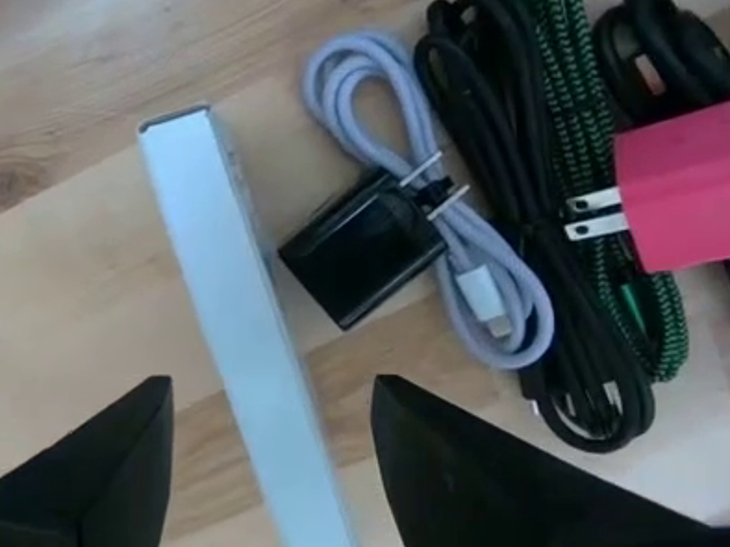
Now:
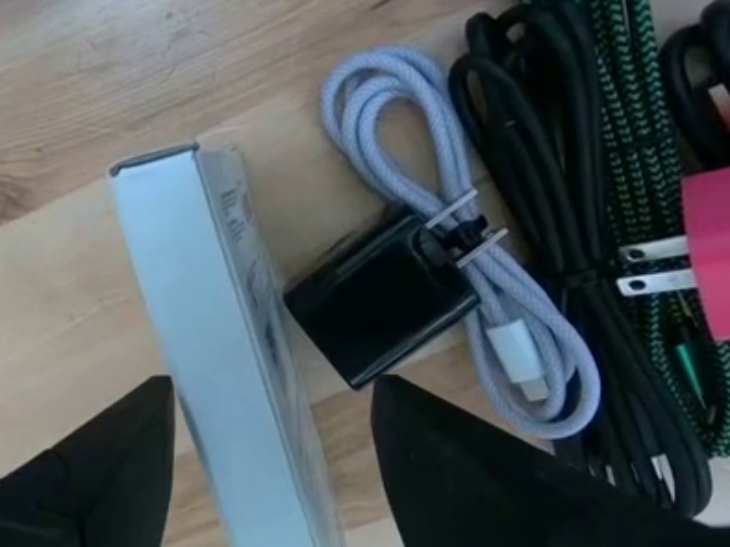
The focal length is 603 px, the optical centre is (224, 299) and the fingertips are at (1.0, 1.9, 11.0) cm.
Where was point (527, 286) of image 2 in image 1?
[489, 235]
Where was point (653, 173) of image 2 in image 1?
[591, 133]
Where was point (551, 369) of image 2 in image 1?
[512, 308]
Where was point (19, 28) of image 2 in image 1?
[33, 23]
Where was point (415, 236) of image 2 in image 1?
[390, 195]
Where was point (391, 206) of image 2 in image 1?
[367, 171]
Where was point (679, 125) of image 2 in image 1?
[611, 91]
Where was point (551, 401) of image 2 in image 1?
[513, 336]
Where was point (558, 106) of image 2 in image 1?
[507, 77]
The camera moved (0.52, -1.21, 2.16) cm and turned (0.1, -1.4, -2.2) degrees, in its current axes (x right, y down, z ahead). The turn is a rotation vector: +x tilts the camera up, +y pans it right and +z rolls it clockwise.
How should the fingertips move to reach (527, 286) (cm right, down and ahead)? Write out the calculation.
Same point in image 1: (489, 235)
Lens distortion: small
With the camera's turn undone = (489, 235) rotated by (-0.1, 1.4, 2.2) degrees = (509, 246)
Shift in y = 246 − 286 = -40 px
Pixels from centre = 246 − 299 = -53 px
Depth = (focal length × move down − pixels from centre × move ahead) / shift = (603 × (-1.21) − (-53) × 2.16) / (-40) = (-729.63 − (-114.48)) / (-40) = -615.15 / (-40) = 15.4 cm
Right of the camera = (x − centre x) × depth / focal length = (527 − 224) × 15.4 / 603 = 7.7 cm
Down from the camera = (y − centre y) × depth / focal length = (286 − 299) × 15.4 / 603 = -0.3 cm
Offset = (right, down, depth) − fingertips = (7.7, -0.3, 15.4) − (1.0, 1.9, 11.0) = (6.7, -2.2, 4.4) cm
Is that point where the fingertips would close? no
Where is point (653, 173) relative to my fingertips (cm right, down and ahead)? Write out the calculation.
Same point in image 1: (591, 133)
Lens distortion: small
With the camera's turn undone = (591, 133) rotated by (-0.1, 1.4, 2.2) degrees = (618, 146)
Shift in x = 618 − 653 = -35 px
Pixels from centre = 618 − 224 = 394 px
Depth = (focal length × move right − pixels from centre × move ahead) / shift = (603 × 0.52 − 394 × 2.16) / (-35) = (313.56 − 851.04) / (-35) = -537.48 / (-35) = 15.4 cm
Right of the camera = (x − centre x) × depth / focal length = (653 − 224) × 15.4 / 603 = 11.0 cm
Down from the camera = (y − centre y) × depth / focal length = (173 − 299) × 15.4 / 603 = -3.2 cm
Offset = (right, down, depth) − fingertips = (11.0, -3.2, 15.4) − (1.0, 1.9, 11.0) = (10.0, -5.1, 4.4) cm
Is that point where the fingertips would close? no
